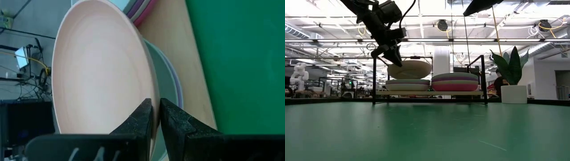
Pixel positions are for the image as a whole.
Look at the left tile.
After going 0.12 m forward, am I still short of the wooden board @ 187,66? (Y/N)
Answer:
N.
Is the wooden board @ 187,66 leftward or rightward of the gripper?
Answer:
Right.
